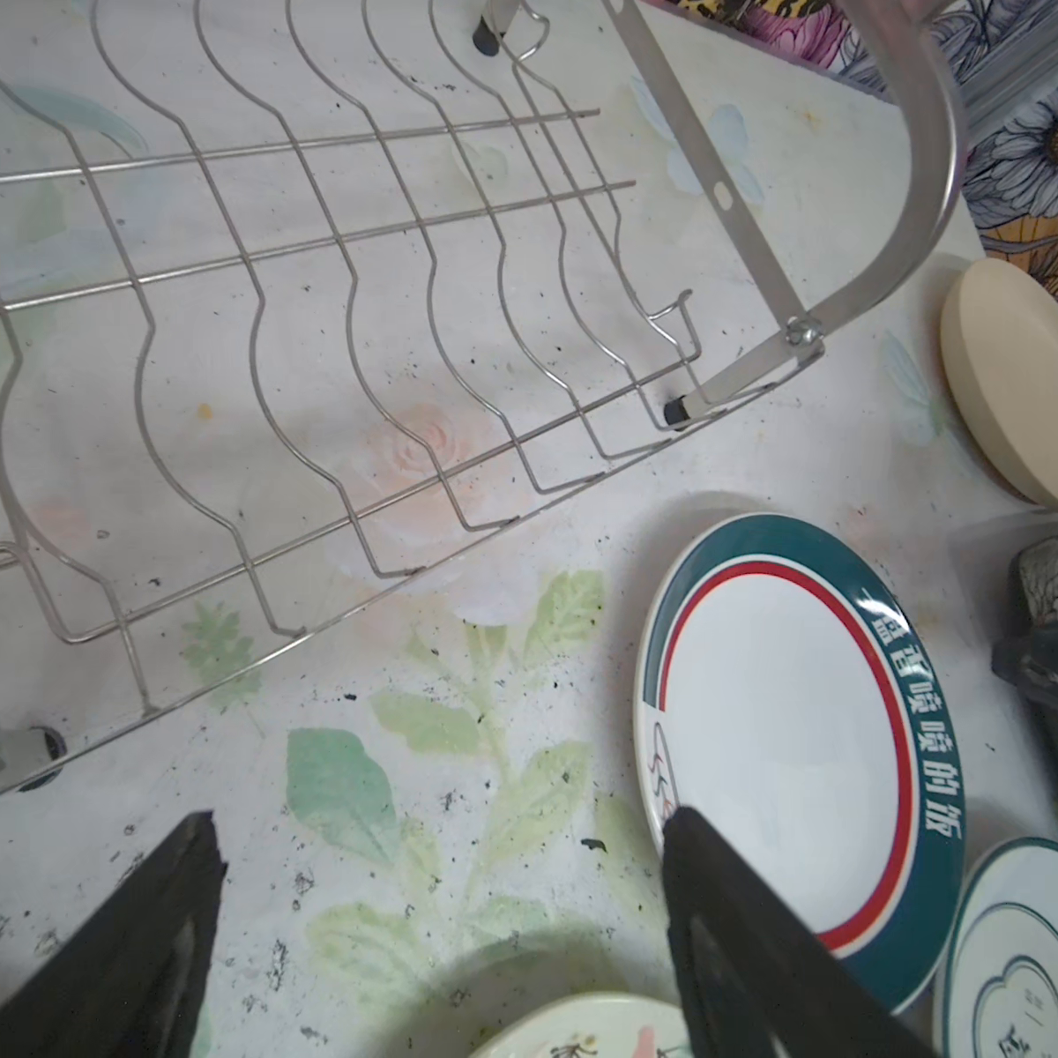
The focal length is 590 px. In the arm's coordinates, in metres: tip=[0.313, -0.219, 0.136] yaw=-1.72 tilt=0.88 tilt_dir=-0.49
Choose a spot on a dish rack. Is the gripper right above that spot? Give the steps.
Dish rack: pixel (346, 443)
Going straight down, the gripper lands at: (301, 793)
Gap right in the image ≈ 0.007 m
Gap up in the image ≈ 0.121 m
Image right, in the arm's axes = (cos(yaw), sin(yaw)) = (cos(-1.72), sin(-1.72)) = (-0.149, -0.989)
Image up, in the arm's axes = (-sin(yaw), cos(yaw)) = (0.989, -0.149)
Move = gap right * image right + gap up * image up = 0.007 * (-0.149, -0.989) + 0.121 * (0.989, -0.149) = (0.119, -0.025) m
Goal = tip + move = (0.313, -0.219) + (0.119, -0.025) = (0.432, -0.244) m
Distance to move = sqrt(0.119^2 + (-0.025)^2) = 0.122 m
Lined up (within 0.02 m)? 0.122 >= 0.02, so no
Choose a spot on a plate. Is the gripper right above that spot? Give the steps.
Plate: pixel (793, 733)
Going straight down, the gripper lands at: (301, 793)
Gap right in the image ≈ 0.240 m
Gap up in the image ≈ 0.018 m
Image right, in the arm's axes = (cos(yaw), sin(yaw)) = (cos(-1.72), sin(-1.72)) = (-0.149, -0.989)
Image up, in the arm's axes = (-sin(yaw), cos(yaw)) = (0.989, -0.149)
Move = gap right * image right + gap up * image up = 0.240 * (-0.149, -0.989) + 0.018 * (0.989, -0.149) = (-0.018, -0.240) m
Goal = tip + move = (0.313, -0.219) + (-0.018, -0.240) = (0.295, -0.459) m
Distance to move = sqrt((-0.018)^2 + (-0.240)^2) = 0.241 m
Lined up (within 0.02 m)? 0.241 >= 0.02, so no
